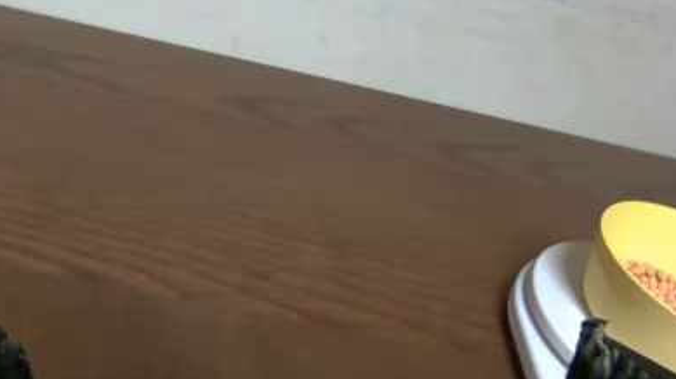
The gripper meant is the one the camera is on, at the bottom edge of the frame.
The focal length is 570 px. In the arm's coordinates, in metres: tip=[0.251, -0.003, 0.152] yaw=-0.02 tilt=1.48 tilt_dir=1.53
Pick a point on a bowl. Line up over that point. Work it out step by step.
Bowl: pixel (654, 235)
Where the gripper would land: below the picture
Gap right in the picture ≈ 0.248 m
Gap up in the picture ≈ 0.215 m
Picture right, in the arm's axes = (cos(yaw), sin(yaw)) = (cos(-0.02), sin(-0.02)) = (1.000, -0.020)
Picture up, in the arm's axes = (-sin(yaw), cos(yaw)) = (0.020, 1.000)
Move = gap right · picture right + gap up · picture up = 0.248 · (1.000, -0.020) + 0.215 · (0.020, 1.000) = (0.252, 0.210) m
Goal = tip + move = (0.251, -0.003) + (0.252, 0.210) = (0.503, 0.207) m
Length of the move = √(0.252² + 0.210²) = 0.328 m
Lined up already (within 0.02 m)? 0.328 ≥ 0.02, so no
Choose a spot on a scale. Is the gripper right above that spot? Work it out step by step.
Scale: pixel (550, 310)
Where the gripper would land: below the picture
Gap right in the picture ≈ 0.174 m
Gap up in the picture ≈ 0.168 m
Picture right, in the arm's axes = (cos(yaw), sin(yaw)) = (cos(-0.02), sin(-0.02)) = (1.000, -0.020)
Picture up, in the arm's axes = (-sin(yaw), cos(yaw)) = (0.020, 1.000)
Move = gap right · picture right + gap up · picture up = 0.174 · (1.000, -0.020) + 0.168 · (0.020, 1.000) = (0.177, 0.165) m
Goal = tip + move = (0.251, -0.003) + (0.177, 0.165) = (0.428, 0.162) m
Length of the move = √(0.177² + 0.165²) = 0.242 m
Lined up (within 0.02 m)? 0.242 ≥ 0.02, so no
